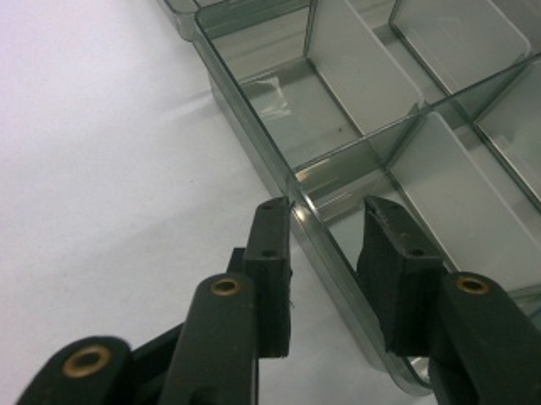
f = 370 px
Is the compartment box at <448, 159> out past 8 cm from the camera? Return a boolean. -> true
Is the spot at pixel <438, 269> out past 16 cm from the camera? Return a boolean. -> false
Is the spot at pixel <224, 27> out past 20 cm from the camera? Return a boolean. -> false
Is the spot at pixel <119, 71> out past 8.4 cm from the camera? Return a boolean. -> true
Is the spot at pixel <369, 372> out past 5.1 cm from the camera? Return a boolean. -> true
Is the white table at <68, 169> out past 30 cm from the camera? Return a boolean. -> false
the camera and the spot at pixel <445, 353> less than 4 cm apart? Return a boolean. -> false
